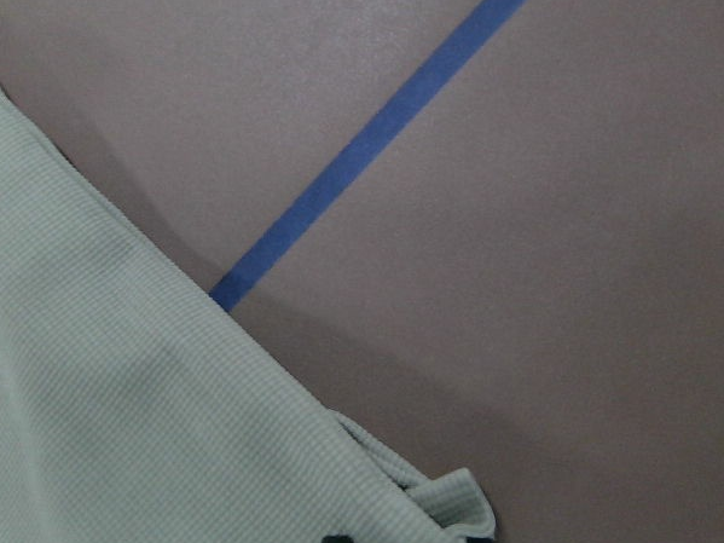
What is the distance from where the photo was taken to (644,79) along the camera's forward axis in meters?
0.16

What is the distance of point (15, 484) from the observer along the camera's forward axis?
7.45 inches

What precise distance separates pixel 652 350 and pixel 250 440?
11.7 centimetres

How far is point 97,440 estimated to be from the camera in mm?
177

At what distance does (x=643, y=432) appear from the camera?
155mm

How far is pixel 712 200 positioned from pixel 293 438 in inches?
5.33

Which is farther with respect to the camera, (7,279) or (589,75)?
(7,279)

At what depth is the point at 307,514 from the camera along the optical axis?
0.518 feet

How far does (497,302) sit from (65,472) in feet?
0.48

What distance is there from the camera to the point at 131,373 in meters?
0.18

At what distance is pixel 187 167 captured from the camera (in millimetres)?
195

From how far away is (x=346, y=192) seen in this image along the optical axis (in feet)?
0.59

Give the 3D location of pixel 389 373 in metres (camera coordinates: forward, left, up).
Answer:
(0.174, -0.009, -0.031)

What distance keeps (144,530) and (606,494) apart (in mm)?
137

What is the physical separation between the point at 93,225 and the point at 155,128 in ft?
0.13

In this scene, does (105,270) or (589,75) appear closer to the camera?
(589,75)

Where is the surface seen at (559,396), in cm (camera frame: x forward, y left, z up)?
(16.1, -5.7, -3.6)

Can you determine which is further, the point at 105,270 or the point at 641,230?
the point at 105,270

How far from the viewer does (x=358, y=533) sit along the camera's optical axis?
15.2 centimetres

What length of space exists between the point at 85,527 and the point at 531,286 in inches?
6.20

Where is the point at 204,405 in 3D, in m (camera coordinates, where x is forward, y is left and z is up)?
(0.170, 0.048, -0.041)
